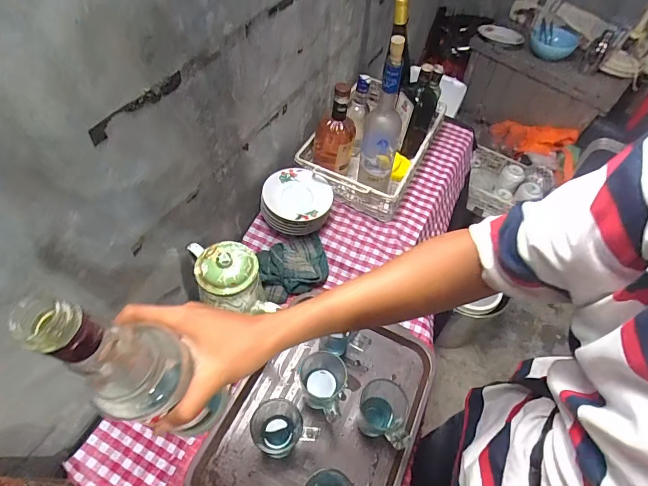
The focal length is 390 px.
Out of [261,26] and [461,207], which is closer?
[261,26]

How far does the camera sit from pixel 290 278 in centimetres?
79.7

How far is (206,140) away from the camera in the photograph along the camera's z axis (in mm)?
613

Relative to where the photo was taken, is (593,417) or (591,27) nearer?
(593,417)

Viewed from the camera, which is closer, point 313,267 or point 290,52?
point 290,52

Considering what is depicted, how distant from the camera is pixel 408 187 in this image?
3.194ft

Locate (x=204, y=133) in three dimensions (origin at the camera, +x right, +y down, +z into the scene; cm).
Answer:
(-18.3, -16.8, 60.2)

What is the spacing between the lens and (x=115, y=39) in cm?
40.2

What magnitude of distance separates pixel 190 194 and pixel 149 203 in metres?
0.099

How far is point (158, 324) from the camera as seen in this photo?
0.330 metres

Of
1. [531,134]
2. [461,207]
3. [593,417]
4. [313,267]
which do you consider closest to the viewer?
[593,417]

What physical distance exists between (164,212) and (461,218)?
3.933 feet

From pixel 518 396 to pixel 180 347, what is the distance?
1.427 ft

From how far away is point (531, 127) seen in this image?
1617mm

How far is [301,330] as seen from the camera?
0.364m

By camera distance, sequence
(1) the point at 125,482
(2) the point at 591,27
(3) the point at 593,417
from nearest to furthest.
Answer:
(3) the point at 593,417 < (1) the point at 125,482 < (2) the point at 591,27

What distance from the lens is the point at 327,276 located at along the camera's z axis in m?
0.827

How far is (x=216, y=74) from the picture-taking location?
1.847 ft

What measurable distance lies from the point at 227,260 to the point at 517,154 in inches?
55.31

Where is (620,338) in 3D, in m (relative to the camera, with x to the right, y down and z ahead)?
(0.189, 0.061, 0.246)

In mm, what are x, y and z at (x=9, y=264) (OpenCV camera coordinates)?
(-322, 22, 403)

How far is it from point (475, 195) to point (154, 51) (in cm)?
126.6

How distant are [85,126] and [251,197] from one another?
1.483 ft
